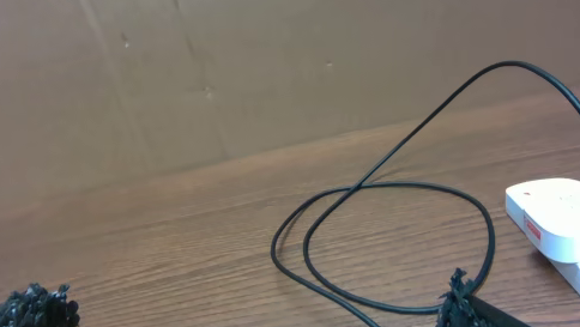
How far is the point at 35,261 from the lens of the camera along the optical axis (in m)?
0.503

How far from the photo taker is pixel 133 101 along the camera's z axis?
61.8cm

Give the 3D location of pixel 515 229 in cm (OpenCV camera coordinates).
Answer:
(19.7, 5.8, 35.9)

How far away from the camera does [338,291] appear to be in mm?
338

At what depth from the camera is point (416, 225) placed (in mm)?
394

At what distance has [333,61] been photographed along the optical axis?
1.912 feet

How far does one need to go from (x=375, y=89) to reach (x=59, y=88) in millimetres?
510

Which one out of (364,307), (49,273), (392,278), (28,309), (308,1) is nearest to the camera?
(28,309)

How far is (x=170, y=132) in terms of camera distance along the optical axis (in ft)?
2.095

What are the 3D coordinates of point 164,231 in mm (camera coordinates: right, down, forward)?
(-163, 89, 493)

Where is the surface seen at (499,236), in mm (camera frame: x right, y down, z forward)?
(182, 64, 356)

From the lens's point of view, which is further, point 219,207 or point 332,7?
point 332,7

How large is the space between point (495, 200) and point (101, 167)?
606mm

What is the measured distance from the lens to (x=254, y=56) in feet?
1.912

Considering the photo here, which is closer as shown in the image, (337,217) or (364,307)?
(364,307)

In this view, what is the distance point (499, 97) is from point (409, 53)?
15.0 cm

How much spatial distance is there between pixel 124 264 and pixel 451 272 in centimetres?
35.3

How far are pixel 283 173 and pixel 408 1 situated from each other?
29.0cm

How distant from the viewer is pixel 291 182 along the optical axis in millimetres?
531

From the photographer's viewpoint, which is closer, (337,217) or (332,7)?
(337,217)

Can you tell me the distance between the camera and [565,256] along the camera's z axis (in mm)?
280

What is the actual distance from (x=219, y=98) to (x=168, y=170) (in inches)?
6.48

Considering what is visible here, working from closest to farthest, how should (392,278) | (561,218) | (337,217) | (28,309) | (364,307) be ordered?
(28,309) → (561,218) → (364,307) → (392,278) → (337,217)
